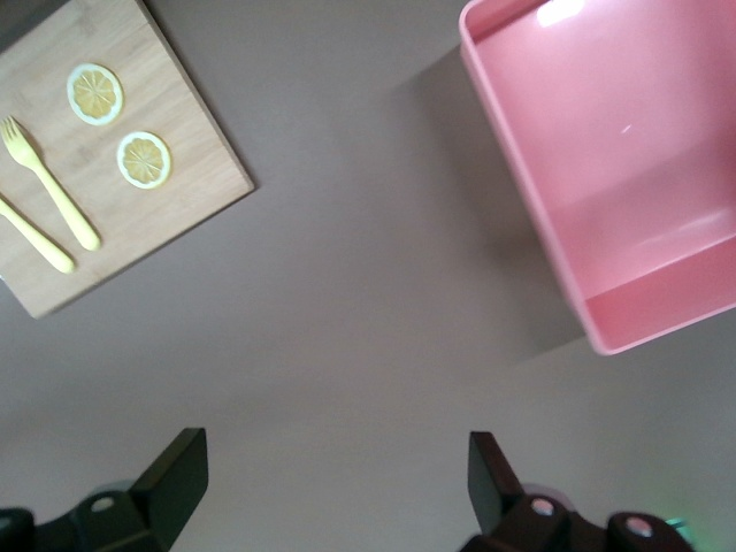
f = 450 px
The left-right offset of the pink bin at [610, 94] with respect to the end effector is 0.25 m to the right.
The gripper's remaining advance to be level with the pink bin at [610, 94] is 0.29 m.
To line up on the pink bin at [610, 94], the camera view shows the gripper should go up.
